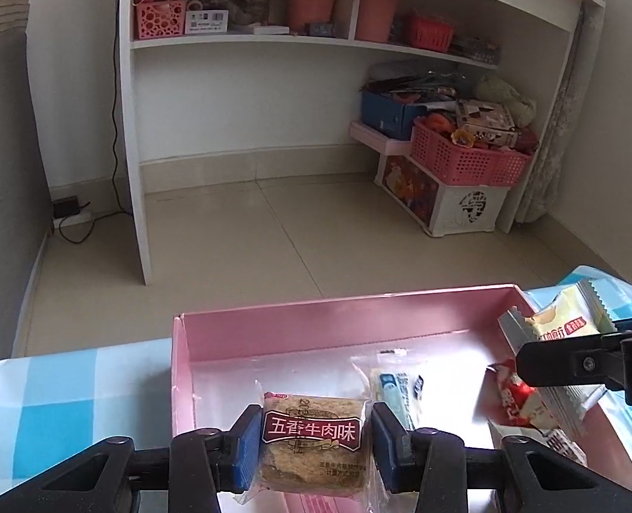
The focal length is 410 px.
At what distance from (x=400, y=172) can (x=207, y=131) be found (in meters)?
0.55

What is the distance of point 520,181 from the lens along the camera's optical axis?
3.367ft

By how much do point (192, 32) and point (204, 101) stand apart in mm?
251

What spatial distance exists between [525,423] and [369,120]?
1.06 m

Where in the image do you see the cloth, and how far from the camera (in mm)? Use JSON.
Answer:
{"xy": [15, 419], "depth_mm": 200}

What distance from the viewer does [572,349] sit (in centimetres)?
12.0

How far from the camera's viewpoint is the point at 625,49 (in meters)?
0.71

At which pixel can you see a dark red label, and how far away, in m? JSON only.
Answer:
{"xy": [312, 429], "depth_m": 0.130}

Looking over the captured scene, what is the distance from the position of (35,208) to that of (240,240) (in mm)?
486

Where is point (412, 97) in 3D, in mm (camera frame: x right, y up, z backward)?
(250, 427, -1020)

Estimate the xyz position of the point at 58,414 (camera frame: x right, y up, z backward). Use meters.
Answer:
(-0.165, -0.094, -0.212)

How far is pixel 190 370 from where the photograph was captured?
25.0 cm

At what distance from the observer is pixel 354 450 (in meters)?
0.12

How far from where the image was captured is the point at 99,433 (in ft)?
0.68

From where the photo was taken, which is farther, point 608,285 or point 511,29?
point 511,29

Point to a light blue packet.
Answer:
(393, 393)

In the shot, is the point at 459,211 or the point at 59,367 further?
the point at 459,211

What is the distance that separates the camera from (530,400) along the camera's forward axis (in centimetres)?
22.9

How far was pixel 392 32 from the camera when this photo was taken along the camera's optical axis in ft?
3.16

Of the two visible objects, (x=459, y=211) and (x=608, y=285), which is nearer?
(x=608, y=285)

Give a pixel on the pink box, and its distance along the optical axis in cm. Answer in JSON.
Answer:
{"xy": [347, 319], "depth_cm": 27.3}
